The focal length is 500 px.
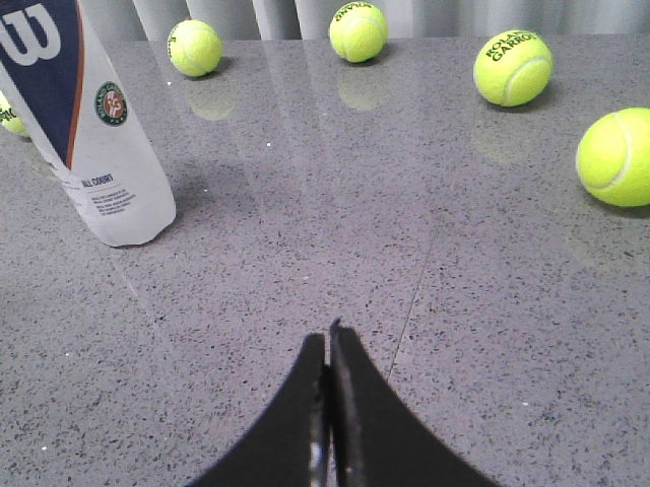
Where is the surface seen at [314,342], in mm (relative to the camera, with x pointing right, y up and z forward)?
(-2, -24, 106)

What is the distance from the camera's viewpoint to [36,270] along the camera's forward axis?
1.352 feet

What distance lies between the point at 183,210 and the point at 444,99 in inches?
10.96

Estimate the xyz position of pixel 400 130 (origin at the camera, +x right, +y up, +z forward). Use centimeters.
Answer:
(7.5, 9.7, 47.8)

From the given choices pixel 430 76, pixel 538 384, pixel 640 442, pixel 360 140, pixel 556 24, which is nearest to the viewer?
pixel 640 442

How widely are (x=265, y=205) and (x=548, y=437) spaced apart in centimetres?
26.8

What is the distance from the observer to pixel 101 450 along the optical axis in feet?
0.926

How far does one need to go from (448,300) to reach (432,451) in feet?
0.851

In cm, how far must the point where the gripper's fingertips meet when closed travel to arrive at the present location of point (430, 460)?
5.2

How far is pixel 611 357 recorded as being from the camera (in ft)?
0.895

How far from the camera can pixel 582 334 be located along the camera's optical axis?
0.939 feet

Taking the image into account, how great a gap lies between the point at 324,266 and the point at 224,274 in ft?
0.246

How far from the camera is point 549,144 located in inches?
16.60

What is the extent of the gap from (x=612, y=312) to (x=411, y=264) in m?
0.122

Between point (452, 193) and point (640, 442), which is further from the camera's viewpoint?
point (452, 193)

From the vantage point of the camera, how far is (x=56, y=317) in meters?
0.367

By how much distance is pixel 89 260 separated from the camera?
1.343ft

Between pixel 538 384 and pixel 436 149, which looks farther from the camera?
pixel 436 149

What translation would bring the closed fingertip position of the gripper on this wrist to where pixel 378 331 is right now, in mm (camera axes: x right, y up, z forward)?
(32, -30, 194)

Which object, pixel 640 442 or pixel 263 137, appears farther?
pixel 263 137

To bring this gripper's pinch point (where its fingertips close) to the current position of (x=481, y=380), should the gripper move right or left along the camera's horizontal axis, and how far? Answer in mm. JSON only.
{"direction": "right", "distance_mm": 85}

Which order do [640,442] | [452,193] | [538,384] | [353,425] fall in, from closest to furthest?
1. [353,425]
2. [640,442]
3. [538,384]
4. [452,193]

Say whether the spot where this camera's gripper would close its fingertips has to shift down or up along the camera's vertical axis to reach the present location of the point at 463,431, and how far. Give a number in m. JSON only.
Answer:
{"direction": "down", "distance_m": 0.070}

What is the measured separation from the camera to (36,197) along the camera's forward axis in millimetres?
499

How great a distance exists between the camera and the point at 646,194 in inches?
12.86

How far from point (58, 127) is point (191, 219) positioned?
12.8cm

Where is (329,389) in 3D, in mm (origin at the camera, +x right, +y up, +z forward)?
(1, -28, 91)
